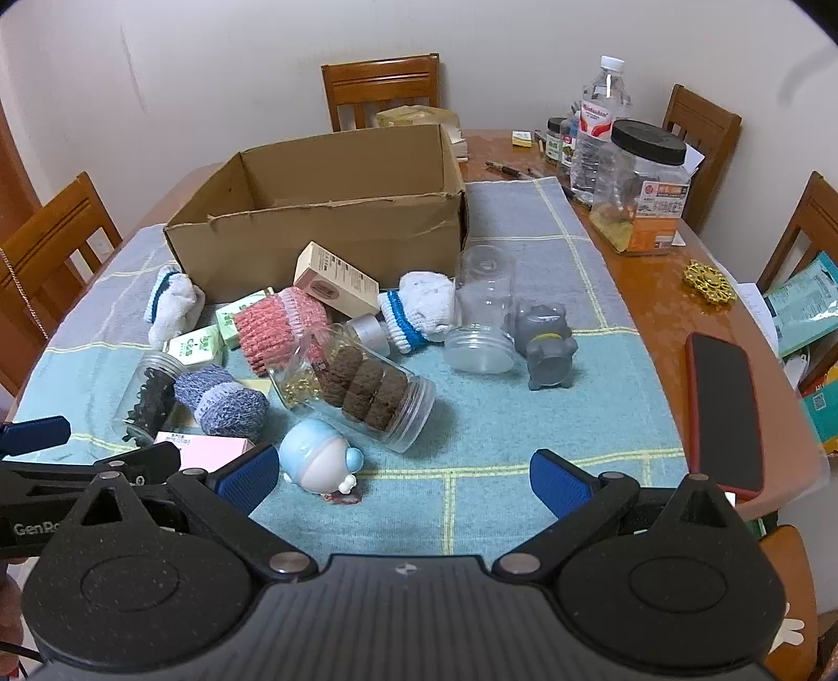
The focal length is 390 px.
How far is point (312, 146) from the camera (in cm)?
45.9
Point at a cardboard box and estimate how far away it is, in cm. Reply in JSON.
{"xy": [376, 173], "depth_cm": 48.6}
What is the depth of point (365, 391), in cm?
24.4
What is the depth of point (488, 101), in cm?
111.6
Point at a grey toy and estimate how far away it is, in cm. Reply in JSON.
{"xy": [542, 334], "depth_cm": 28.4}
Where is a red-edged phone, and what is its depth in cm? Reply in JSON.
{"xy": [726, 443], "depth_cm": 22.5}
